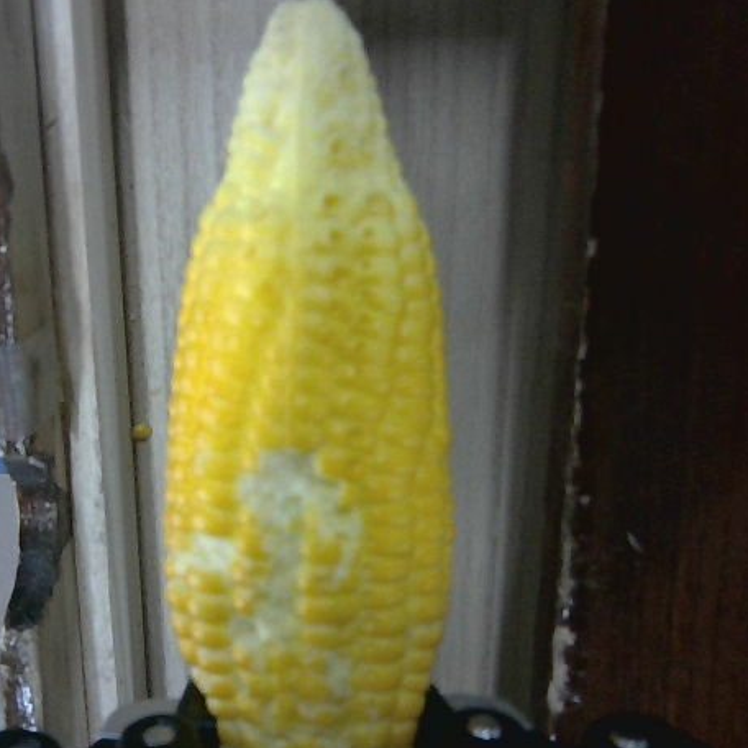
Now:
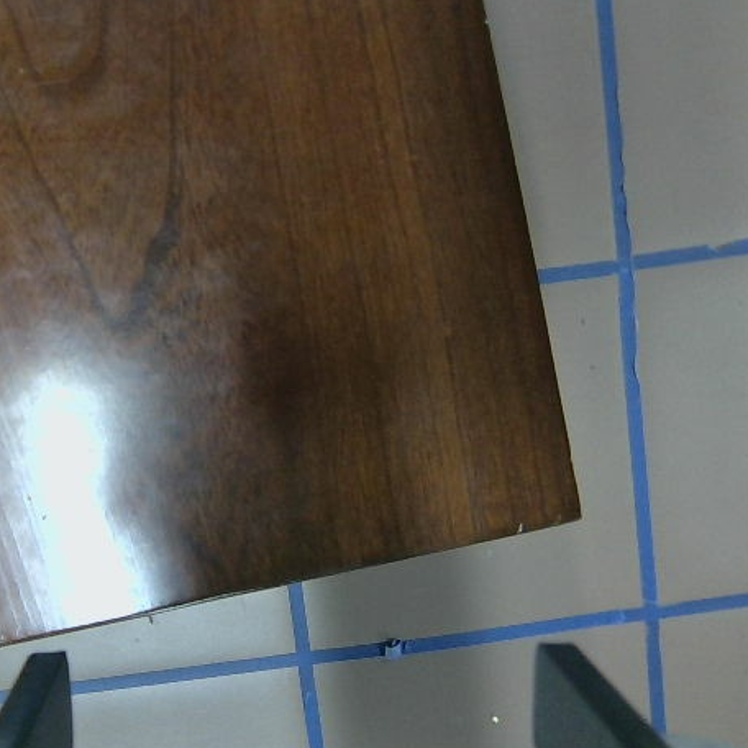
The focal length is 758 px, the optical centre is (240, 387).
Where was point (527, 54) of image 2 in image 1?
out of view
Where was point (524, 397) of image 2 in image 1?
out of view
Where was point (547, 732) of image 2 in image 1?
on the gripper
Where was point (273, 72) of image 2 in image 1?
out of view
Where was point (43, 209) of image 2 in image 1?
out of view
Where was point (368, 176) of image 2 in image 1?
out of view
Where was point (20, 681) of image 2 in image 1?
on the gripper
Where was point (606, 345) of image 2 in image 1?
out of view
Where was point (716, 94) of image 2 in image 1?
out of view
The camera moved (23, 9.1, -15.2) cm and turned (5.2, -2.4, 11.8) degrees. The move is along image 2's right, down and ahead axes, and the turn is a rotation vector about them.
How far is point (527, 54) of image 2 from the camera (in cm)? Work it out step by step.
Same point in image 1: out of view, so can't triangulate
Estimated depth ~ 47.7 cm
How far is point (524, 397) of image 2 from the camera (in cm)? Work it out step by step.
Same point in image 1: out of view, so can't triangulate
Estimated depth ~ 28.3 cm
